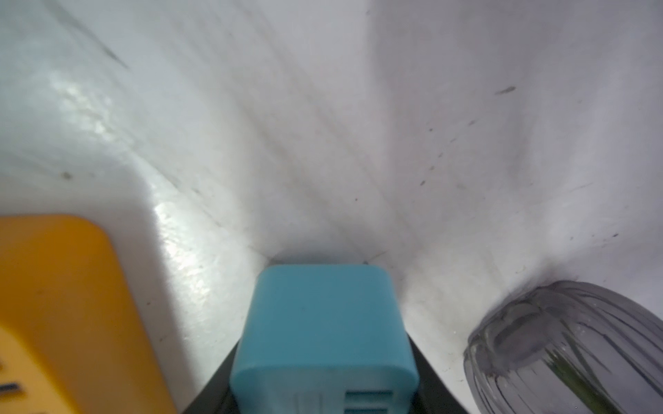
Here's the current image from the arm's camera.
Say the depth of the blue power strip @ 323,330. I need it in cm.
6.2 cm
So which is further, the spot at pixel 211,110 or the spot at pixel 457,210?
The spot at pixel 457,210
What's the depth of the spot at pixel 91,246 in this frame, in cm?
6.5 cm
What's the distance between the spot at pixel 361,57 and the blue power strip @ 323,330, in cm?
7.1 cm
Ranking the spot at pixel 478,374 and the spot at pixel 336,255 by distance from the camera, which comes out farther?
The spot at pixel 478,374
